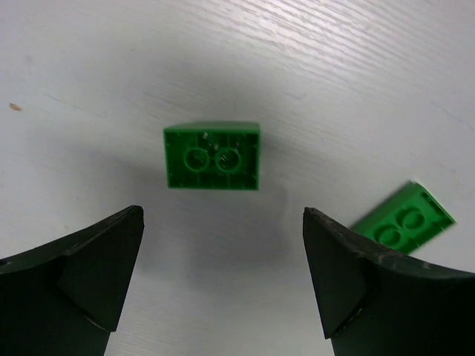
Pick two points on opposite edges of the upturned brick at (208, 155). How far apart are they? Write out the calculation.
True span ≈ 4.7 cm
Edge pixels: (165, 155), (259, 155)
Span in the image = 259 − 165 = 94 px
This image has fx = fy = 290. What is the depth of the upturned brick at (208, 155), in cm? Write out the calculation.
Depth = focal length × true span ÷ span in the image = 290 × 4.7 ÷ 94 = 14.5 cm
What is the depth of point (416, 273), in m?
0.066
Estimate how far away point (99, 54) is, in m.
0.151
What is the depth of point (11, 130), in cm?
17.0
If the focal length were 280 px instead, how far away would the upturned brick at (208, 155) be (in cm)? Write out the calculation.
Depth = focal length × true span ÷ span in the image = 280 × 4.7 ÷ 94 = 14.0 cm
